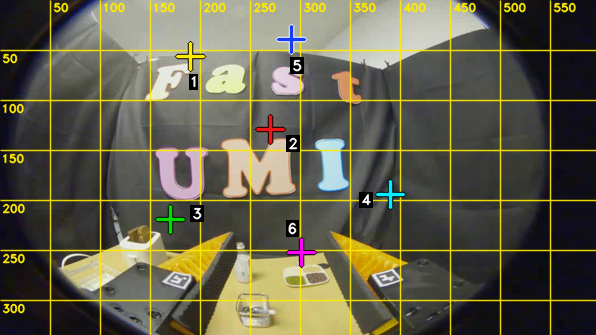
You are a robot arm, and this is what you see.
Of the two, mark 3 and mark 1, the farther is mark 1.
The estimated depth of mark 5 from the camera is 217.9 cm.
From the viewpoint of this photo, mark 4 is 99.3 cm away.
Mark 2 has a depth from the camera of 92.1 cm.
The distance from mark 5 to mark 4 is 283.2 cm.
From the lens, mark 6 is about 84.5 cm away.
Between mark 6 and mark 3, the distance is 70.6 cm.
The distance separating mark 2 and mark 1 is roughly 90.8 cm.
